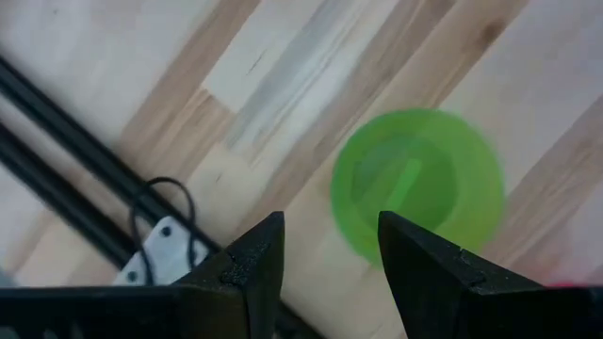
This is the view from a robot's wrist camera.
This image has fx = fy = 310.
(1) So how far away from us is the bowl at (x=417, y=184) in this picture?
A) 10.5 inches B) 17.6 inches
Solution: A
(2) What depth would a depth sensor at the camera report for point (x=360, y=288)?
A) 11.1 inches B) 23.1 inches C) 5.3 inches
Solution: A
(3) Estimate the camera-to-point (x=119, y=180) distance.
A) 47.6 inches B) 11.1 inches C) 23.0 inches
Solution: B
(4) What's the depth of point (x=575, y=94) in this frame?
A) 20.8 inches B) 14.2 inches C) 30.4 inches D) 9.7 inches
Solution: D
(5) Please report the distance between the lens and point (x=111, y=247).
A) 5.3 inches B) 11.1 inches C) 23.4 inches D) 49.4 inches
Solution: B
